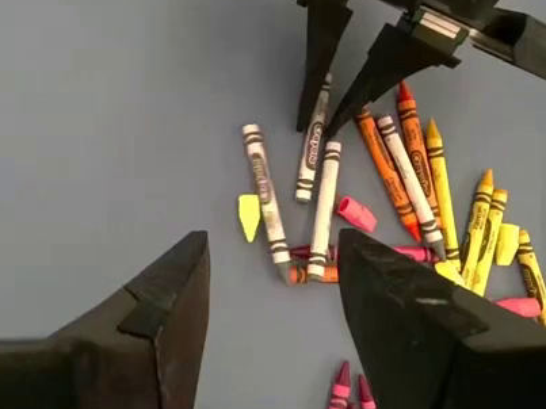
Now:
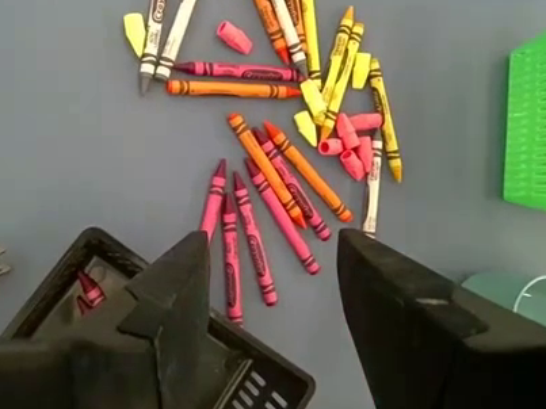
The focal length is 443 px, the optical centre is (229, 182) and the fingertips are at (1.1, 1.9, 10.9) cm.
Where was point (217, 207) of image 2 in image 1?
out of view
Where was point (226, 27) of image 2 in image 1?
[349, 204]
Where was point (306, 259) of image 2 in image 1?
out of view
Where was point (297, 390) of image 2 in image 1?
out of view
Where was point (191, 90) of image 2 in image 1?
[311, 277]
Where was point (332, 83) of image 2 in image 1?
[474, 263]
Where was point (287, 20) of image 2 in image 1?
[419, 193]
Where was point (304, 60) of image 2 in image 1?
[441, 239]
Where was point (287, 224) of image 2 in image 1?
out of view
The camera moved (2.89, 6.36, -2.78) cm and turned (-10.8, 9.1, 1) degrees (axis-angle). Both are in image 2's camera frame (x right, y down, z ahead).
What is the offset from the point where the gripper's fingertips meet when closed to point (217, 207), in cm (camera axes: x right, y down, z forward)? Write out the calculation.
Match in image 1: out of view, so can't triangulate
Estimated depth ≈ 27.8 cm
Right of the camera = (x − centre x) × depth ÷ focal length = (217 − 229) × 27.8 ÷ 443 = -0.8 cm
Down from the camera = (y − centre y) × depth ÷ focal length = (207 − 182) × 27.8 ÷ 443 = 1.6 cm
From the fingertips = (right, down, depth) − fingertips = (-0.8, 1.6, 27.8) − (1.1, 1.9, 10.9) = (-1.9, -0.3, 16.9) cm
If I closed now, would that point be between the fingertips? no
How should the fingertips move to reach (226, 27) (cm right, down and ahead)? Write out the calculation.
Match in image 1: (349, 204)
Lens distortion: small
Without the rotation = (349, 204) rotated by (10.8, -9.1, -1) degrees = (276, 119)
Disparity in y = 119 − 27 = 92 px
Pixels from centre = 119 − 182 = -63 px
Depth = (focal length × move down − pixels from centre × move ahead) ÷ disparity = (443 × 6.36 − (-63) × (-2.78)) ÷ 92 = (2817.48 − 175.14) ÷ 92 = 2642.34 ÷ 92 = 28.7 cm
Right of the camera = (x − centre x) × depth ÷ focal length = (226 − 229) × 28.7 ÷ 443 = -0.2 cm
Down from the camera = (y − centre y) × depth ÷ focal length = (27 − 182) × 28.7 ÷ 443 = -10.0 cm
From the fingertips = (right, down, depth) − fingertips = (-0.2, -10.0, 28.7) − (1.1, 1.9, 10.9) = (-1.3, -11.9, 17.8) cm
If I closed now, would that point be between the fingertips? no
